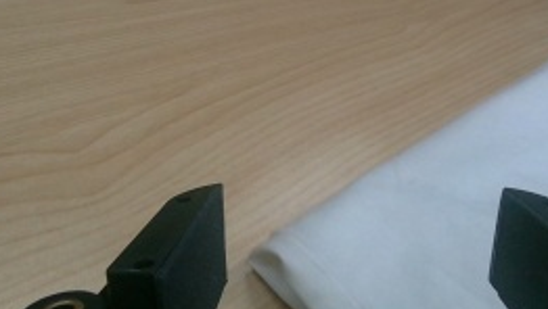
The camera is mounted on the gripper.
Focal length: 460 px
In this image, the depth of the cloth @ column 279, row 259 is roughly 143 millimetres.
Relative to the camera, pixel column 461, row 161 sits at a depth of 187 millimetres.
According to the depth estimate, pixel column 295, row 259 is 143 millimetres from the camera.
